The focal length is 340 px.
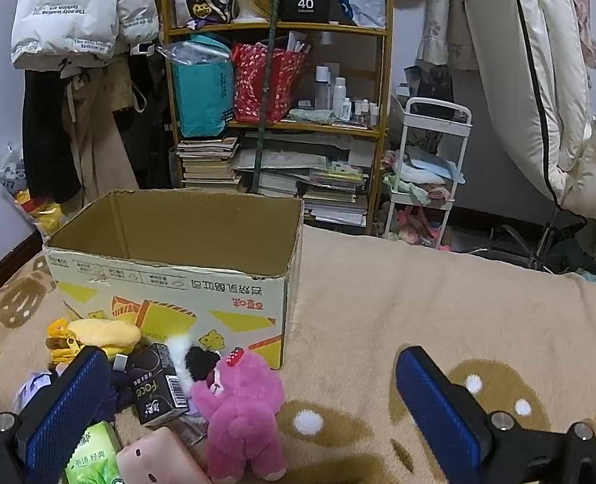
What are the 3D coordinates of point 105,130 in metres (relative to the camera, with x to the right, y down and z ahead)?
(-0.621, -0.376, 0.942)

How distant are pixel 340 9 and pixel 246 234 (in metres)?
0.860

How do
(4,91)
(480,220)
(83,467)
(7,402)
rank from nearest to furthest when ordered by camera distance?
(83,467) < (7,402) < (4,91) < (480,220)

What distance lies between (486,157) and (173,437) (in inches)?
55.93

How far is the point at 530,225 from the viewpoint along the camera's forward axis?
1.302 metres

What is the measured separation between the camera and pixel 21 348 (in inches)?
11.33

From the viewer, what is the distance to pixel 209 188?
1143 mm

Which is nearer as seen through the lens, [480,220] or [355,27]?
[355,27]

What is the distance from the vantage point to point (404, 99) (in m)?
0.998

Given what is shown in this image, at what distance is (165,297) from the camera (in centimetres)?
27.2

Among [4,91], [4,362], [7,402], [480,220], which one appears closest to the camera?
[7,402]

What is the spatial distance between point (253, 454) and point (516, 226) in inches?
60.14

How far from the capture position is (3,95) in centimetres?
76.5

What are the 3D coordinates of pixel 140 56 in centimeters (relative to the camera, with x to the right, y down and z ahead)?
(-53.7, -67.0, 98.3)

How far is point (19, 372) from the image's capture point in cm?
25.9

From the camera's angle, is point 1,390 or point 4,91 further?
point 4,91

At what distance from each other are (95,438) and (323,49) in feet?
4.209

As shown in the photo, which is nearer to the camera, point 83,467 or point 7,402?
point 83,467

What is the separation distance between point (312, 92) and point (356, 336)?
963mm

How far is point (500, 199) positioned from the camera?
130.1 centimetres

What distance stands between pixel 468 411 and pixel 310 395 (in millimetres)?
249

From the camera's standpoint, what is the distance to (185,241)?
1.339 ft

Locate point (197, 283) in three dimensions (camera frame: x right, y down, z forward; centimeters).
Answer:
(-7.9, 3.3, 25.9)
